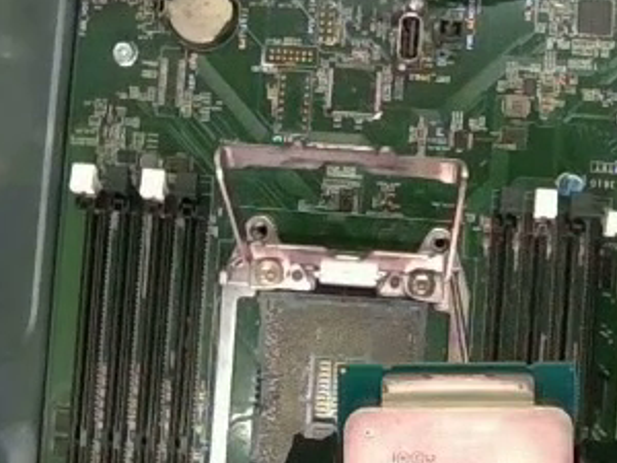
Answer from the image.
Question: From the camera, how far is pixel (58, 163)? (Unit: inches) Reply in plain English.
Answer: Measured from the camera, pixel (58, 163) is 10.4 inches away.

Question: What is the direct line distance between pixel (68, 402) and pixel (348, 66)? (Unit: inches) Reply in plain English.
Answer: In the real scene, pixel (68, 402) and pixel (348, 66) are separated by 5.3 inches, point to point.

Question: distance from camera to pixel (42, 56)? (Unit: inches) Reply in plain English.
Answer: Relative to the camera, pixel (42, 56) sits at a depth of 9.9 inches.

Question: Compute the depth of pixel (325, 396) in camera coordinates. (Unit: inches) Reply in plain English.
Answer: Judging by eye, pixel (325, 396) is 10.0 inches from the camera.

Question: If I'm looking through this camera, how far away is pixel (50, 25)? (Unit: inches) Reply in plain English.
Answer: From the lens, pixel (50, 25) is about 10.0 inches away.

